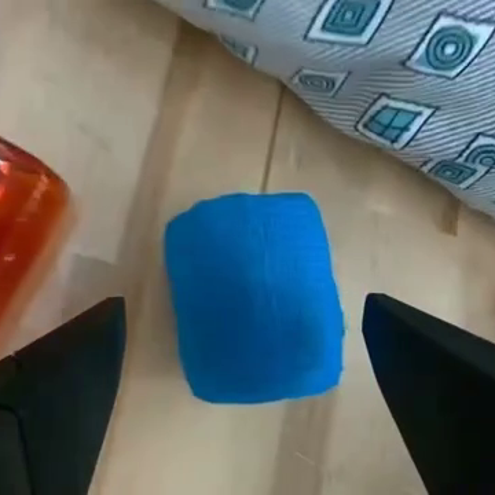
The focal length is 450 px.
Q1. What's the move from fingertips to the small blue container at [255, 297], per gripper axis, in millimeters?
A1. 0 millimeters to the left; 3 millimeters up; 7 millimeters forward

